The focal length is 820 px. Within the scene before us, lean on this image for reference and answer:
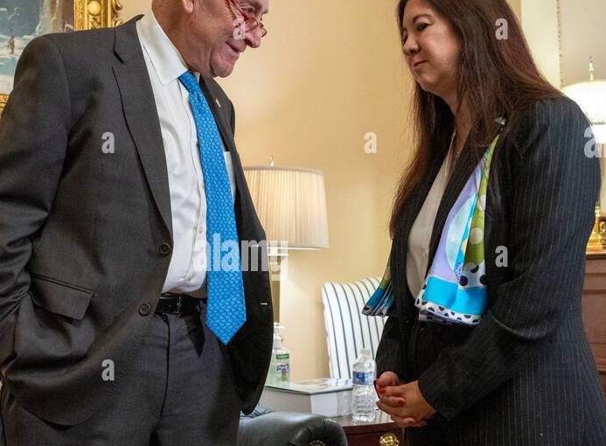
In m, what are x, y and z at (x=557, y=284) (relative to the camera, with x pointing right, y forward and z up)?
(0.41, 1.37, -0.10)

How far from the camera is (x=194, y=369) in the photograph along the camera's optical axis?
1.40 m

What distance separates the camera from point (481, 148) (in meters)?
1.49

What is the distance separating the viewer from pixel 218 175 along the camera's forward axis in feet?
5.00

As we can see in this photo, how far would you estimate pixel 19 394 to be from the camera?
4.18 feet

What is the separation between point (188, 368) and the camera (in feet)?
4.54

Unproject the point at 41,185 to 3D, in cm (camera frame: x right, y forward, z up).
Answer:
(-44, 135, 6)

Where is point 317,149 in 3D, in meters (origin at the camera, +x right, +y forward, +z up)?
(0.06, 3.85, 0.33)

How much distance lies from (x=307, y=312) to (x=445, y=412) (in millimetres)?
2377

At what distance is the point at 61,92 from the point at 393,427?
183 centimetres

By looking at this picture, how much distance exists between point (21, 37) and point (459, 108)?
1.87 m

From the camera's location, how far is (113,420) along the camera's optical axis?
1293mm

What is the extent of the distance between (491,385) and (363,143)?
2757 millimetres

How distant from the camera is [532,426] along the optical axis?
4.42 feet

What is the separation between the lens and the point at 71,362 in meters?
1.28

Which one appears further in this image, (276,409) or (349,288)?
(349,288)

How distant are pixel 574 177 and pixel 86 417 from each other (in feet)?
2.92

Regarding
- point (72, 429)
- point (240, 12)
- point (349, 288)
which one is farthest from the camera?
point (349, 288)

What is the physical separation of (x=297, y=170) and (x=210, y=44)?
1.65 m

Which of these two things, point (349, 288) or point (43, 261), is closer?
point (43, 261)

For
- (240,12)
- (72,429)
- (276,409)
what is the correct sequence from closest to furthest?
(72,429)
(240,12)
(276,409)

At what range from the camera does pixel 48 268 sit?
133 centimetres

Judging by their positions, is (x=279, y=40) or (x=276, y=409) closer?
(x=276, y=409)
